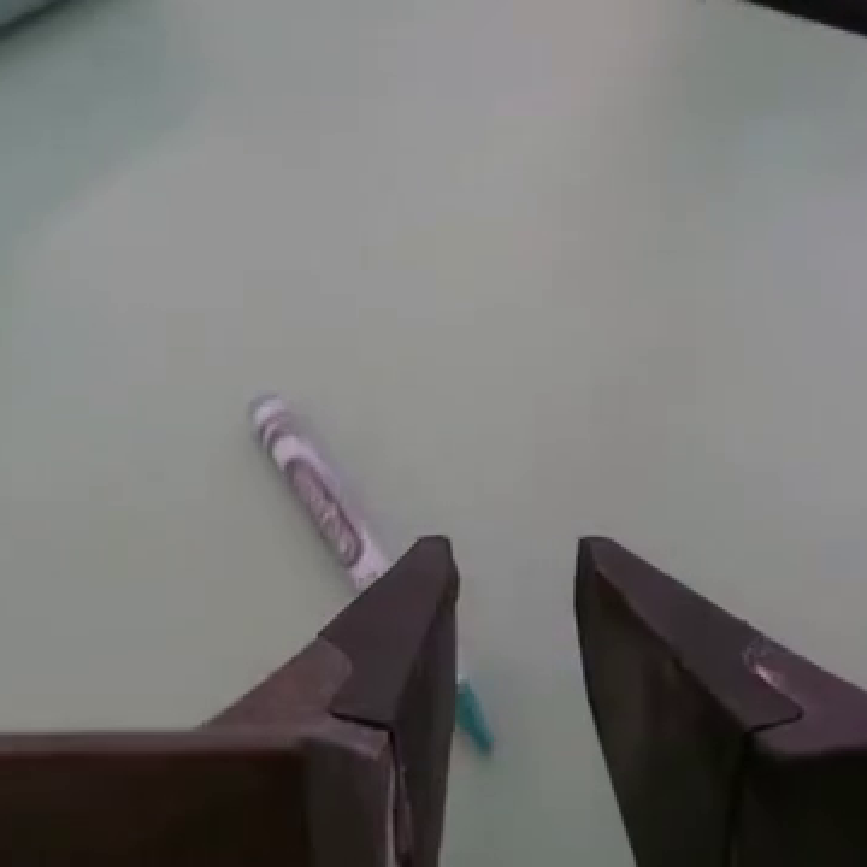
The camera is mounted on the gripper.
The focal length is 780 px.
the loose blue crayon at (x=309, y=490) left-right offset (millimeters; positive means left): 41
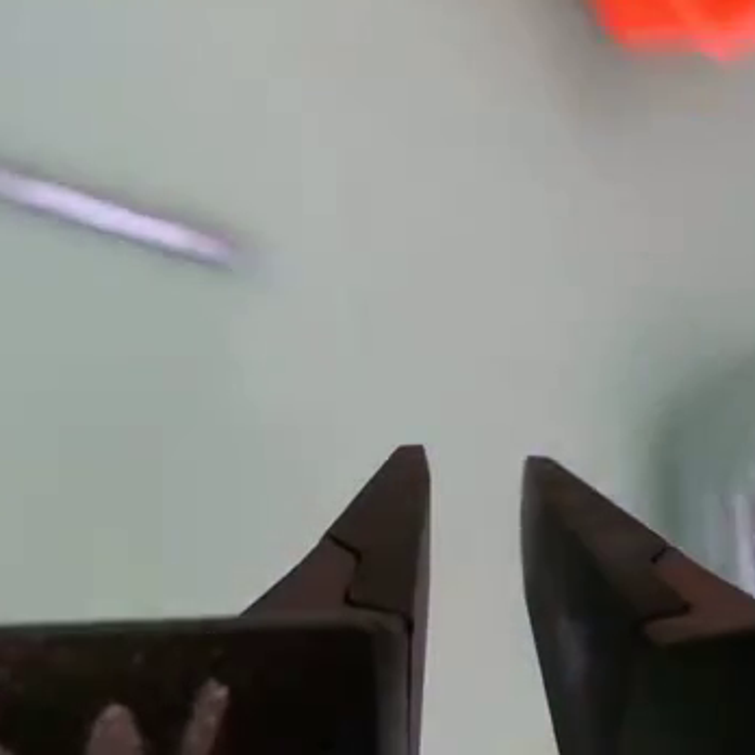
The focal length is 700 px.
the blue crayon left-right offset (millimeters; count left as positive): 104
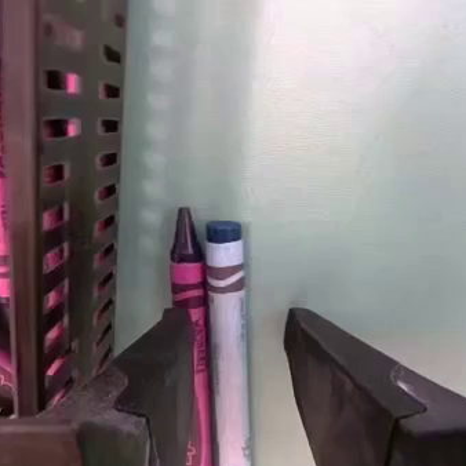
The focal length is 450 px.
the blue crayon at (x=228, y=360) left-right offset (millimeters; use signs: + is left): 4
